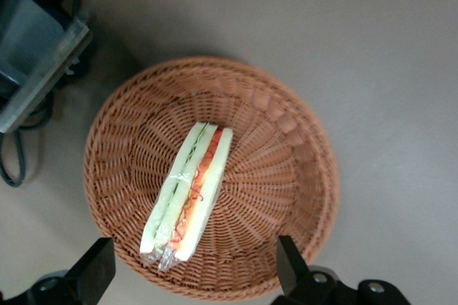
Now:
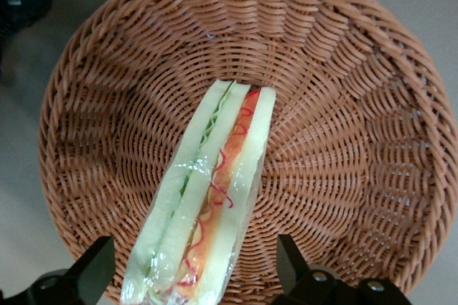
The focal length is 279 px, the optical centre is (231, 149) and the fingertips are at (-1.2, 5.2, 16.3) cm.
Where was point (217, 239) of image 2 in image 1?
[193, 217]
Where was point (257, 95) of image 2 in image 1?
[221, 132]
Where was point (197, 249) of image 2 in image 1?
[182, 223]
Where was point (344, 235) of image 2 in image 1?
[284, 222]
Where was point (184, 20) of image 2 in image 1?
[176, 87]
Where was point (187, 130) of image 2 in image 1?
[178, 154]
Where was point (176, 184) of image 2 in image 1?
[170, 187]
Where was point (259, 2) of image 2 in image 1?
[220, 80]
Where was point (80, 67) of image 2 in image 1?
[112, 115]
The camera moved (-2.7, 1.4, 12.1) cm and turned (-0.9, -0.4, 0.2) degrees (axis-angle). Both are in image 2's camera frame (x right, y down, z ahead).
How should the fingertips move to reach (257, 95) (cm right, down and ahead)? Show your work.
Same point in image 1: (221, 132)
Lens distortion: small
With the camera's turn undone = (221, 132) rotated by (0.9, 0.4, -0.2) degrees = (223, 128)
Disparity in x = 223 − 257 = -34 px
Pixels from centre = 223 − 231 = -8 px
Depth = (focal length × move right − pixels from centre × move ahead) / disparity = (279 × (-2.7) − (-8) × 12.1) / (-34) = (-753.3 − (-96.8)) / (-34) = -656.5 / (-34) = 19.3 cm
Right of the camera = (x − centre x) × depth / focal length = (257 − 231) × 19.3 / 279 = 1.8 cm
Down from the camera = (y − centre y) × depth / focal length = (95 − 149) × 19.3 / 279 = -3.7 cm
Offset = (right, down, depth) − fingertips = (1.8, -3.7, 19.3) − (-1.2, 5.2, 16.3) = (3.0, -8.9, 3.0) cm
Between the fingers? no
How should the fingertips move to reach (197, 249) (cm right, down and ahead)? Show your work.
Same point in image 1: (182, 223)
Lens distortion: small
With the camera's turn undone = (182, 223) rotated by (0.9, 0.4, -0.2) degrees = (184, 218)
Disparity in y = 218 − 249 = -31 px
Pixels from centre = 218 − 149 = 69 px
Depth = (focal length × move down − pixels from centre × move ahead) / disparity = (279 × 1.4 − 69 × 12.1) / (-31) = (390.6 − 834.9) / (-31) = -444.3 / (-31) = 14.3 cm
Right of the camera = (x − centre x) × depth / focal length = (197 − 231) × 14.3 / 279 = -1.7 cm
Down from the camera = (y − centre y) × depth / focal length = (249 − 149) × 14.3 / 279 = 5.1 cm
Offset = (right, down, depth) − fingertips = (-1.7, 5.1, 14.3) − (-1.2, 5.2, 16.3) = (-0.5, -0.1, -2.0) cm
Between the fingers? yes
